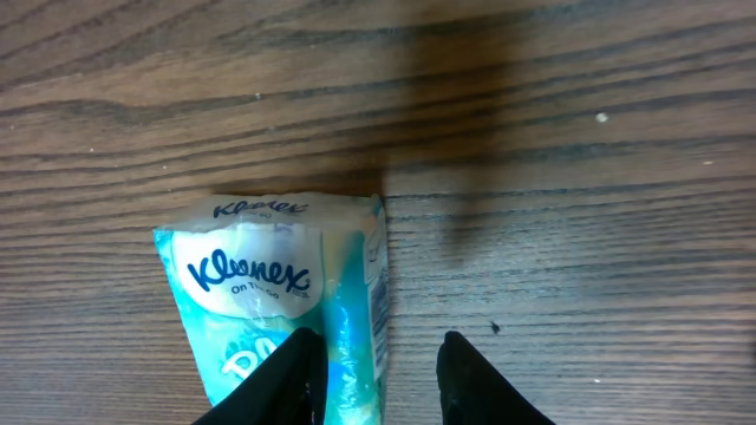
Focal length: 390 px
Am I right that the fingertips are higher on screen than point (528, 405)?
yes
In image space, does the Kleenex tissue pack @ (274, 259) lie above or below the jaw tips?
above
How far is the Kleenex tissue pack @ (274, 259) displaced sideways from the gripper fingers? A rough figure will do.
2cm to the left
